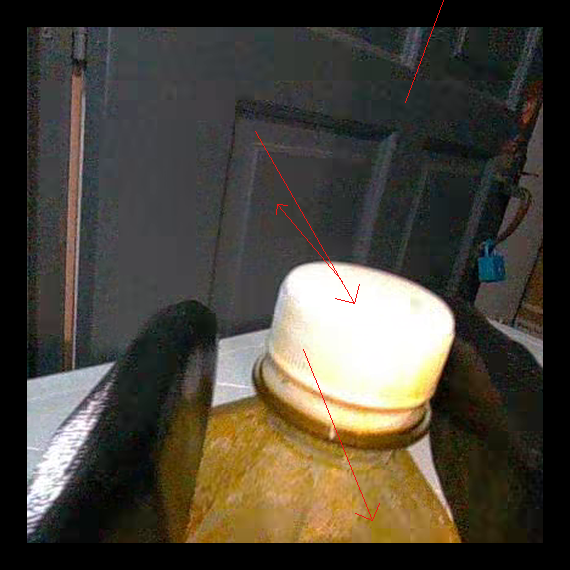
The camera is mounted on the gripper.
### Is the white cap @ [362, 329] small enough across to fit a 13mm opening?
no

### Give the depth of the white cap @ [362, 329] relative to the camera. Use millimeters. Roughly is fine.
70mm

